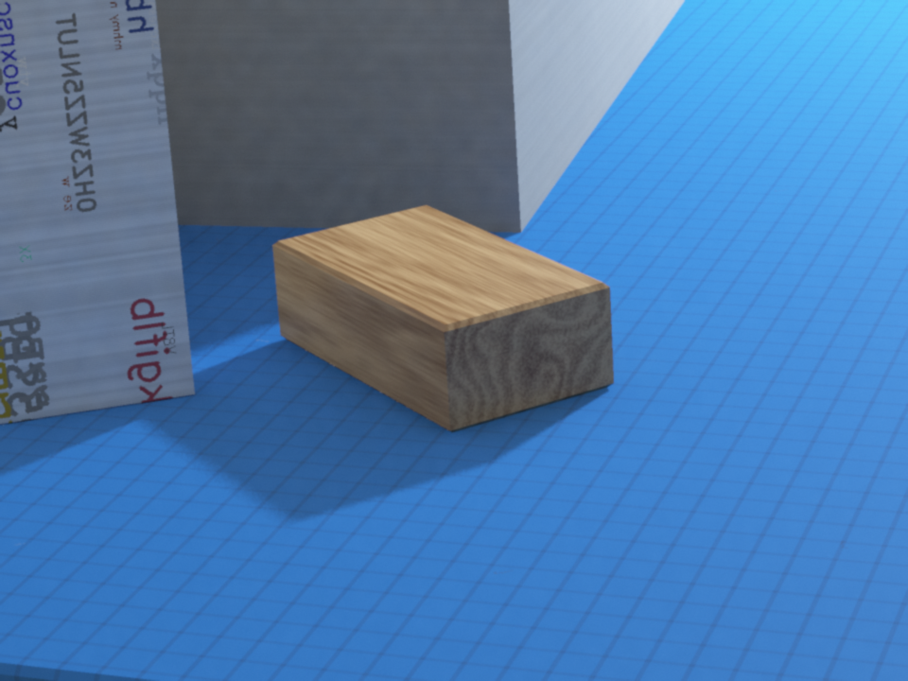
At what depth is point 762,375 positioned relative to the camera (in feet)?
2.528

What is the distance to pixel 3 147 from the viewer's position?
74.2 cm

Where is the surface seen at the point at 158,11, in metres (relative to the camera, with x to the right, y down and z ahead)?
(-0.102, -0.114, 0.913)

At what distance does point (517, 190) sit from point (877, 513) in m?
0.261

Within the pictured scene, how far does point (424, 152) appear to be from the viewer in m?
0.907

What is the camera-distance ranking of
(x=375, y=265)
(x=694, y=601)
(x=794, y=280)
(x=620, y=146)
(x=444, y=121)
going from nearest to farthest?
(x=694, y=601), (x=375, y=265), (x=794, y=280), (x=444, y=121), (x=620, y=146)

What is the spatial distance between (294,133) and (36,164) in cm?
18.3

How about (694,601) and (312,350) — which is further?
(312,350)

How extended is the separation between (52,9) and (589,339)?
0.584ft

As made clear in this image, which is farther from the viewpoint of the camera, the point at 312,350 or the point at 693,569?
the point at 312,350

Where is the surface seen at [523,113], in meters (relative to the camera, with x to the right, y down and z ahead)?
(0.024, -0.078, 0.906)

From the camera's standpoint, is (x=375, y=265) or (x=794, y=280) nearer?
(x=375, y=265)

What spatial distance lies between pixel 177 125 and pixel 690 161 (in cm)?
19.1

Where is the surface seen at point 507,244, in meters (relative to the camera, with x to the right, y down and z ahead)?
(0.016, -0.029, 0.795)

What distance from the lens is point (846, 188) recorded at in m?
0.933

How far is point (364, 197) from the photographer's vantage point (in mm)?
918

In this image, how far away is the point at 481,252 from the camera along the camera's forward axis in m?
0.789

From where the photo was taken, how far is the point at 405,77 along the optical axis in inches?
35.39

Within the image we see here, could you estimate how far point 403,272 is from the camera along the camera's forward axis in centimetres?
77.6

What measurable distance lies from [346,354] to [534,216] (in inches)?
6.27

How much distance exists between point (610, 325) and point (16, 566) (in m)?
0.189

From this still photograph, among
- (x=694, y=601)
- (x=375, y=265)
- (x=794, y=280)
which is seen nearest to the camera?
(x=694, y=601)

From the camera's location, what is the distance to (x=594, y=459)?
28.33 inches
